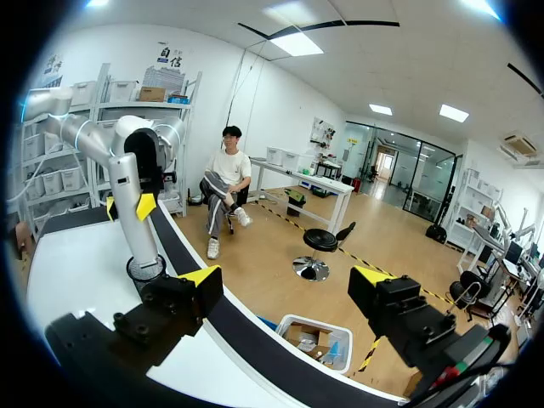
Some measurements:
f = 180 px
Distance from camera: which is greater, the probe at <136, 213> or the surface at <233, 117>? The surface at <233, 117>
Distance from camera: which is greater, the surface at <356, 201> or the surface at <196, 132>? The surface at <356, 201>
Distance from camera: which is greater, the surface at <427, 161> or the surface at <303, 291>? The surface at <427, 161>
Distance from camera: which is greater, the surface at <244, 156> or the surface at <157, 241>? The surface at <244, 156>
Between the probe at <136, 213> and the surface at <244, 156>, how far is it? 1.86 meters
